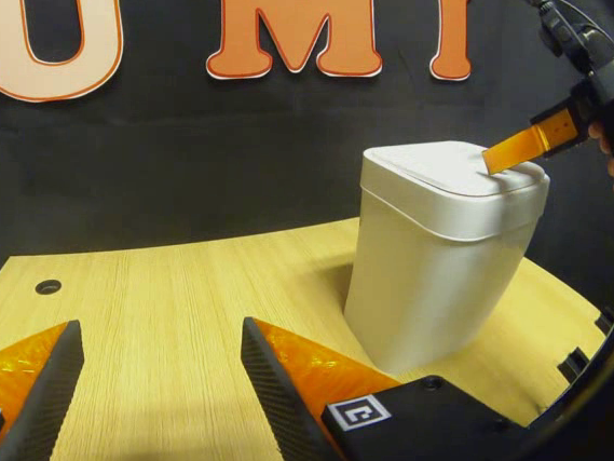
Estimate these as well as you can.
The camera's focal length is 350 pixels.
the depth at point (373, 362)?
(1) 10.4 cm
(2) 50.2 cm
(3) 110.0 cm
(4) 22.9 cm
(2)

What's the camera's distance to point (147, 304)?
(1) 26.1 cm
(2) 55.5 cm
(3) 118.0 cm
(2)

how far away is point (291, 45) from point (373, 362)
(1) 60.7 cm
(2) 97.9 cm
(1)

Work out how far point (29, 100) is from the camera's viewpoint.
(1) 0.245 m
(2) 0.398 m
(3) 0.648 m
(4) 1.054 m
(2)

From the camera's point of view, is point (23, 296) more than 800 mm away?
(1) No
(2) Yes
(1)

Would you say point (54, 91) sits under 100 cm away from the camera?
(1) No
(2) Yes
(2)

